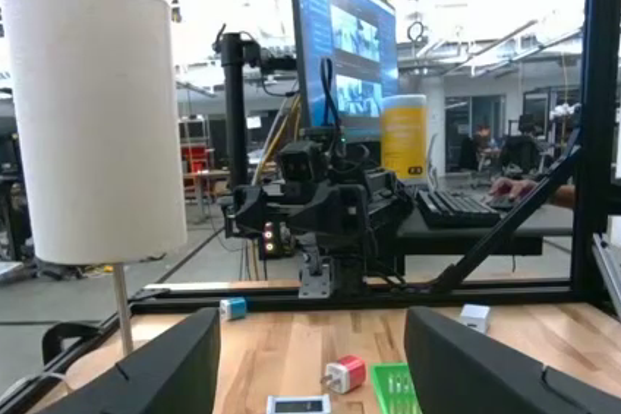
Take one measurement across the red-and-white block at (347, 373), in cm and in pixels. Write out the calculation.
True size: about 4.5 cm
Opposite edges: (327, 382), (365, 366)
Size in the image = sqrt((365 - 327)^2 + (382 - 366)^2) = 41 px
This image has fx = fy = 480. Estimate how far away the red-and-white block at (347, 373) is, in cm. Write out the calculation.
Depth = focal length * true size / size in the image = 480 * 4.5 / 41 = 52.7 cm
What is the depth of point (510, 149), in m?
4.41
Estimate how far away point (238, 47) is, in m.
1.11
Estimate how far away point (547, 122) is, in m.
4.57
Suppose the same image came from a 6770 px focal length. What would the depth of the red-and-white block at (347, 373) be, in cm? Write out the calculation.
Depth = focal length * true size / size in the image = 6770 * 4.5 / 41 = 743.0 cm
